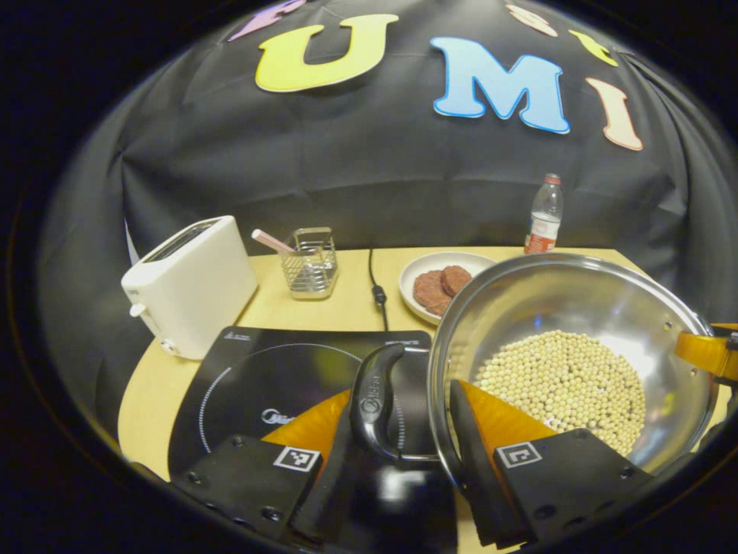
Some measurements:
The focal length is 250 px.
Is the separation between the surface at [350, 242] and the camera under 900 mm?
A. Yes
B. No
A. Yes

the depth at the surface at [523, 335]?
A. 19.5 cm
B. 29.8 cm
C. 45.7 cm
A. 19.5 cm

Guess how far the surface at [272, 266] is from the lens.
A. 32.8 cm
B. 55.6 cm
B. 55.6 cm

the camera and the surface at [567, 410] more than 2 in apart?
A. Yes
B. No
A. Yes

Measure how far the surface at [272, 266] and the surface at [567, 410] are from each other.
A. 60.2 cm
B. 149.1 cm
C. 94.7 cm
A. 60.2 cm

